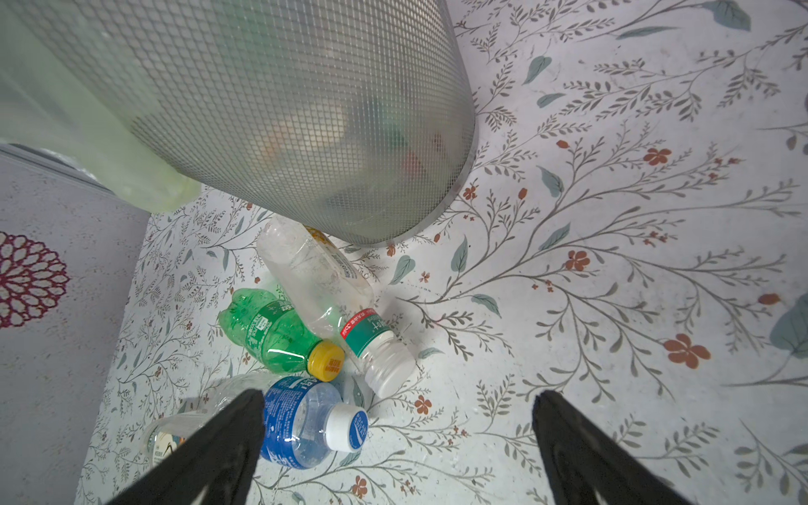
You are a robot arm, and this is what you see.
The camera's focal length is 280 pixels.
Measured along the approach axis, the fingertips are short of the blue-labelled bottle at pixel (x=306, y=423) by 8.1 centimeters.
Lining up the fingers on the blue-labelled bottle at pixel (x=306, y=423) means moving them 7.5 centimeters left and 13.4 centimeters down.
